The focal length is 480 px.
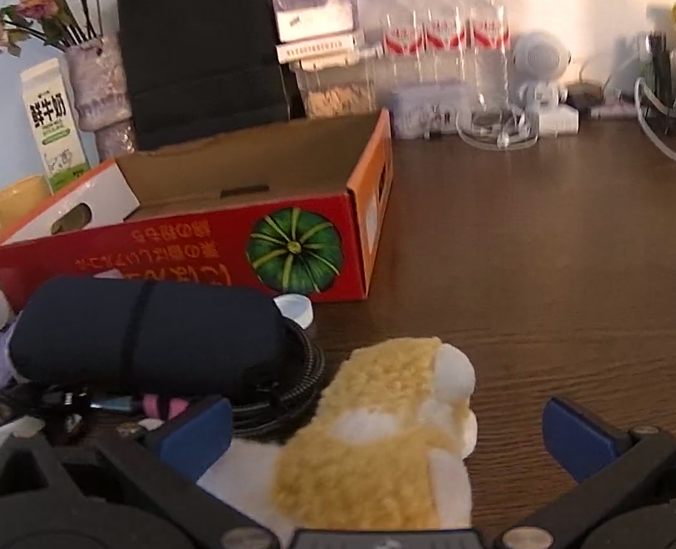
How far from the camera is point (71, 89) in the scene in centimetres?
67.5

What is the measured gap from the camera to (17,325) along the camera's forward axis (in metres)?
0.202

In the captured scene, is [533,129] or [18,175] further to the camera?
[18,175]

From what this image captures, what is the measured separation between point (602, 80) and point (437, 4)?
11.61 inches

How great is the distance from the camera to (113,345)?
0.202 m

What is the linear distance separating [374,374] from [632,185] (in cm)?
36.8

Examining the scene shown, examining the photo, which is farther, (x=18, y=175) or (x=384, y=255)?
(x=18, y=175)

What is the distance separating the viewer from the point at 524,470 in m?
0.167

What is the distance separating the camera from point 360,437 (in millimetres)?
128

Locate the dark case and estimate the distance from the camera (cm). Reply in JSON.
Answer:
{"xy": [149, 337], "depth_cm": 20.7}

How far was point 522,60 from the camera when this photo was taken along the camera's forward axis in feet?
2.009

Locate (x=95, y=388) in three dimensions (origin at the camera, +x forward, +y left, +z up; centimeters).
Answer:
(20.1, 11.5, -5.2)

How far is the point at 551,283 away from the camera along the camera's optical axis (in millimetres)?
274

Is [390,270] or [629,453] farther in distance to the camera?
[390,270]

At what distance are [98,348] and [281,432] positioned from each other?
0.305ft

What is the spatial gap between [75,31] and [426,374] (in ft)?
2.499

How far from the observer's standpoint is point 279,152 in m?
0.483

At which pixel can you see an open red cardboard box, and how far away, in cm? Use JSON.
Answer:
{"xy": [182, 247], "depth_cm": 29.0}

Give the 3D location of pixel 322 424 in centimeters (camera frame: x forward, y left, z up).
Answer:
(14.1, 0.5, -4.5)
